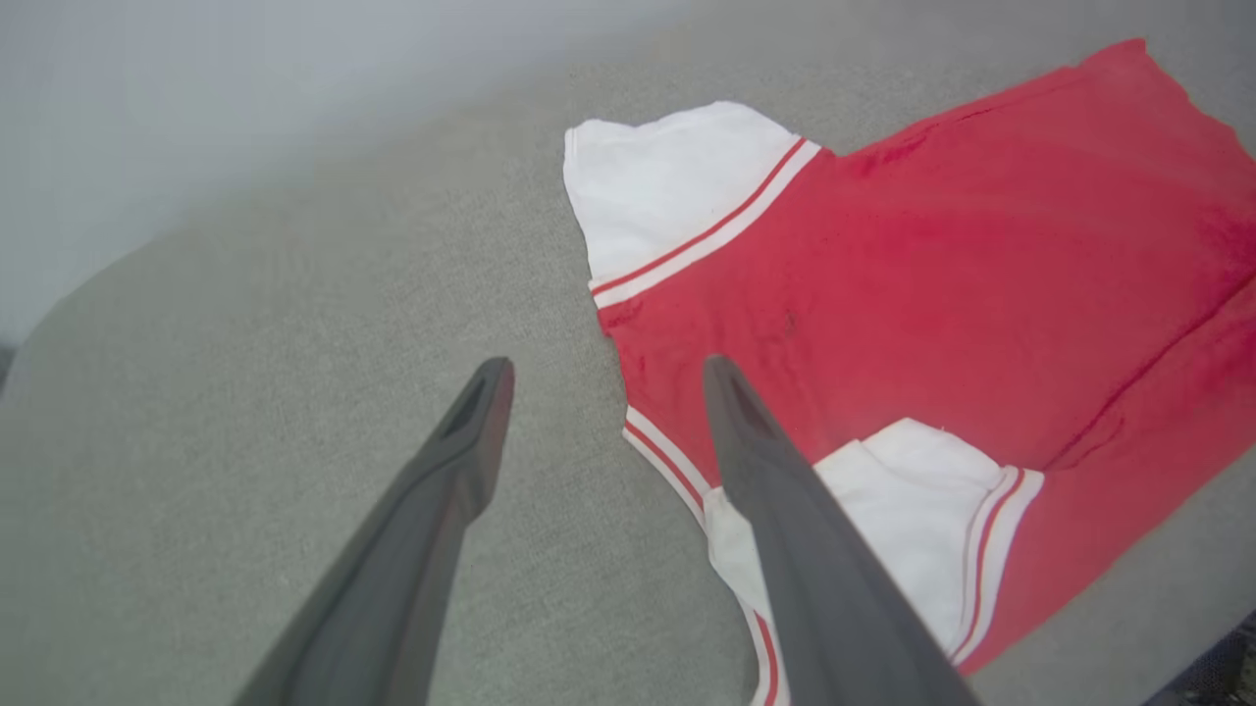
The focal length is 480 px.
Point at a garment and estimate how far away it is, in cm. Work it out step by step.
Location: (932, 285)
Edge pixels: (903, 129), (982, 666)
Apparent size = sqrt((982 - 903)^2 + (666 - 129)^2) = 543 px
Physical size: about 30.6 cm
Distance from the camera = focal length * physical size / apparent size = 480 * 30.6 / 543 = 27.0 cm
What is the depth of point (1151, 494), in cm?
22.2
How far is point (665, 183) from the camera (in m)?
0.299
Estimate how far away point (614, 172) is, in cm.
30.9
